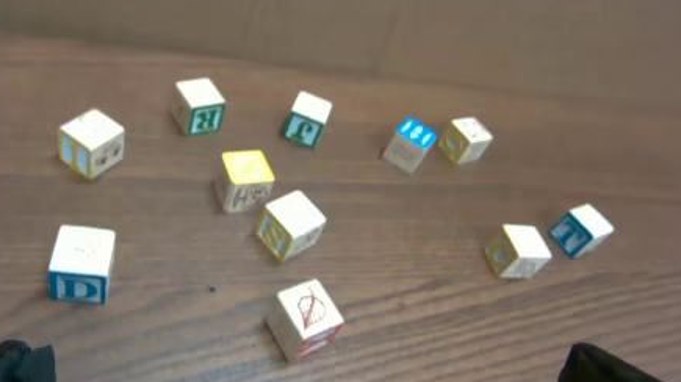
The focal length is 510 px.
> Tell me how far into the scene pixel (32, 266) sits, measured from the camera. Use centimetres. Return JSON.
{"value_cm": 27}
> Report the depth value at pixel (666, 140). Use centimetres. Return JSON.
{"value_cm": 67}
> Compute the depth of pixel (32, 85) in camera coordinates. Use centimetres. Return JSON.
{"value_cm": 37}
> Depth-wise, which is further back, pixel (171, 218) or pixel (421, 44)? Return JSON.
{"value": "pixel (421, 44)"}
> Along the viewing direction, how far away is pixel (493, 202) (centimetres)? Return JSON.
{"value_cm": 46}
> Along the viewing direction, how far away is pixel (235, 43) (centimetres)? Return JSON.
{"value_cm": 47}
